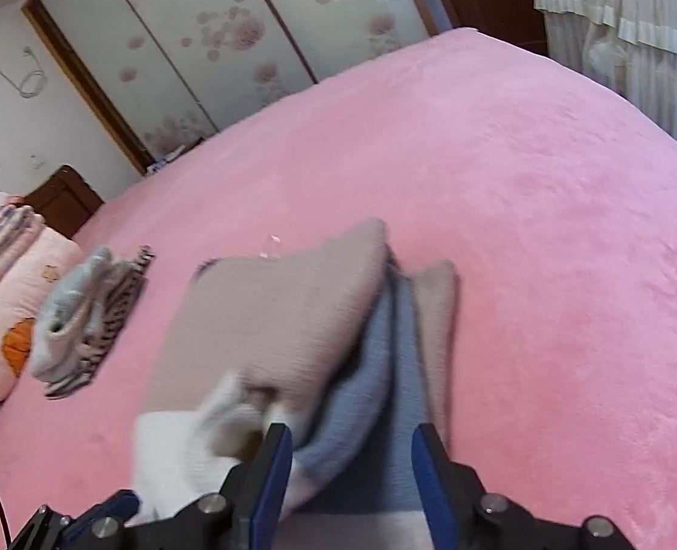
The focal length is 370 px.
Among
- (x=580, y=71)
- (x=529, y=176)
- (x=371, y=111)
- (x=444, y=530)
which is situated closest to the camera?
(x=444, y=530)

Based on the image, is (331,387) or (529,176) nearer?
(331,387)

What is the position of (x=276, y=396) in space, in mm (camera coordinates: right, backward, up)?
(-29, -161, -55)

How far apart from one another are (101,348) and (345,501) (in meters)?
0.528

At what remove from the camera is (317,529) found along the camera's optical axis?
16.4 centimetres

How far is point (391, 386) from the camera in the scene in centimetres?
20.3

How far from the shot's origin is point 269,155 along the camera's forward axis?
0.814 metres

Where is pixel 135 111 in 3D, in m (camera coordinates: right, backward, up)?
(-1.429, -2.169, 1.224)

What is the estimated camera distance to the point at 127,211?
1.426m

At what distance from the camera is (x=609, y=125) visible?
336mm

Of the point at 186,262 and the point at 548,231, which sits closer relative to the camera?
the point at 548,231

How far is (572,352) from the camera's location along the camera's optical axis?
0.190 meters

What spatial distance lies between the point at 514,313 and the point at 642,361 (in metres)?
0.095

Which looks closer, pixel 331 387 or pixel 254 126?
pixel 331 387

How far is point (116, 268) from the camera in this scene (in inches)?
22.64

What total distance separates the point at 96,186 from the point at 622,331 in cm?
264.6

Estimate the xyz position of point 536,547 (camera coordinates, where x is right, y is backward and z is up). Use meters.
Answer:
(0.040, -0.051, -0.053)

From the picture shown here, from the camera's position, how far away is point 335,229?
41.4 centimetres

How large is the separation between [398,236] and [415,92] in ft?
1.615

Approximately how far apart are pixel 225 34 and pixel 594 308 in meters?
2.324

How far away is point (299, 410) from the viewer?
0.525 ft

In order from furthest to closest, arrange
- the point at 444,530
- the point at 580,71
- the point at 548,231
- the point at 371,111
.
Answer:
the point at 580,71 → the point at 371,111 → the point at 548,231 → the point at 444,530

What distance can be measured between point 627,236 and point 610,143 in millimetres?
165
